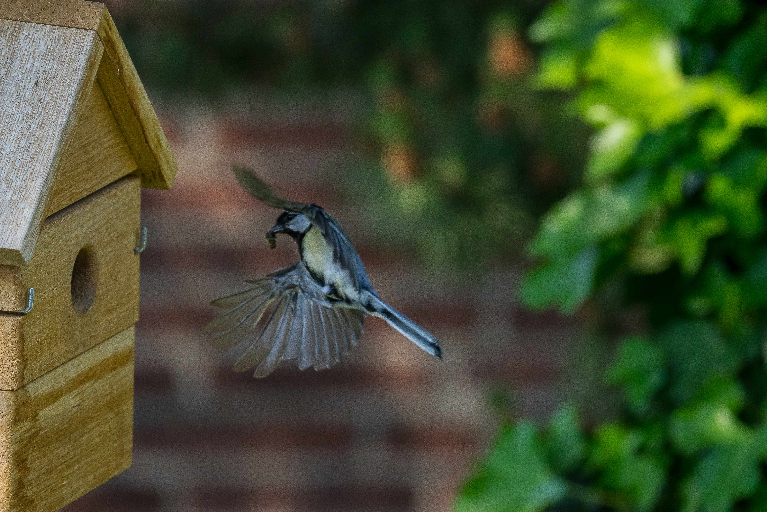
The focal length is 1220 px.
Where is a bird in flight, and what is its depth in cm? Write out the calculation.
Position in the image: (304, 295)
Opposite edges: (233, 166), (348, 351)
Span in the image = √((348 − 233)² + (351 − 166)²) = 218 px
Actual span ≈ 11.1 cm
Distance from the camera = focal length × actual span / span in the image = 1220 × 11.1 / 218 = 62.1 cm
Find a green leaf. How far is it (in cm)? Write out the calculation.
Position in the image: (592, 216)
Opposite edges: (529, 249), (649, 186)
Span in the image = √((649 − 529)² + (249 − 186)²) = 136 px
Actual span ≈ 10.0 cm
Distance from the camera = focal length × actual span / span in the image = 1220 × 10.0 / 136 = 89.7 cm
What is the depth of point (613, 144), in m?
0.86
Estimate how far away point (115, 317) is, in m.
0.62
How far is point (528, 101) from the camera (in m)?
1.09
